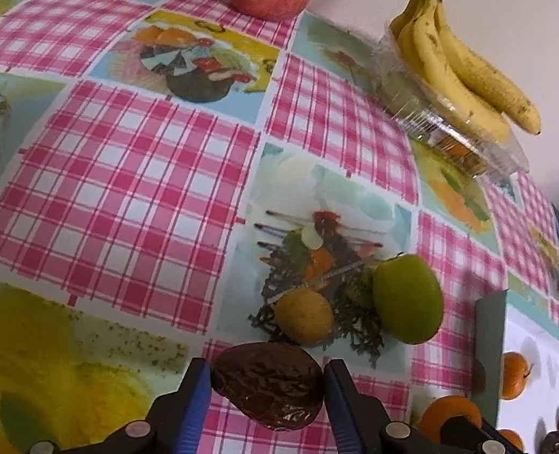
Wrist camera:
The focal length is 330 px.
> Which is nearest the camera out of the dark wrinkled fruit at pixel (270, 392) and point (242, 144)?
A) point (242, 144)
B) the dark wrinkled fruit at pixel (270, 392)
B
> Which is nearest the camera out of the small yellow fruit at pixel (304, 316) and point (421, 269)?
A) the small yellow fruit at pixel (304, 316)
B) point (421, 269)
A
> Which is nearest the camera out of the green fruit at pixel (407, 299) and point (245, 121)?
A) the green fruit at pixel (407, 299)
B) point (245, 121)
A
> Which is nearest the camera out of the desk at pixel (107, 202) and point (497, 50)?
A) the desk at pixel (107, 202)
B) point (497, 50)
A
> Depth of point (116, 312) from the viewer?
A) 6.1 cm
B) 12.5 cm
B
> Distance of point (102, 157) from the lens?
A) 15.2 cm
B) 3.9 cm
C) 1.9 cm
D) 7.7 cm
A
